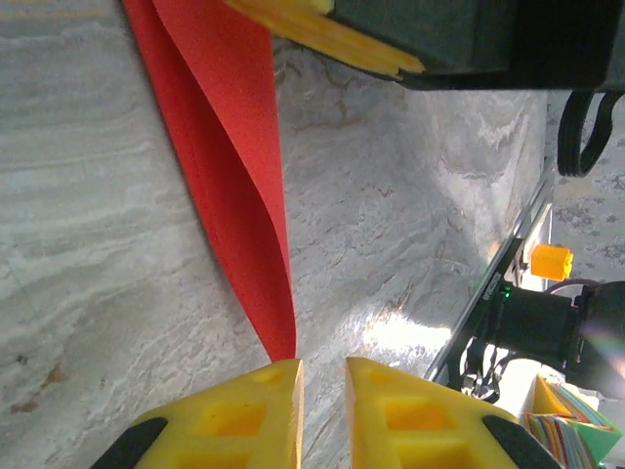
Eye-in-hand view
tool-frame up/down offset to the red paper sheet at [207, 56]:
7.1 cm up.
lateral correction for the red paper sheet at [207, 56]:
Left.
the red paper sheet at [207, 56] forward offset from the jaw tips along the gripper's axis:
4.1 cm.
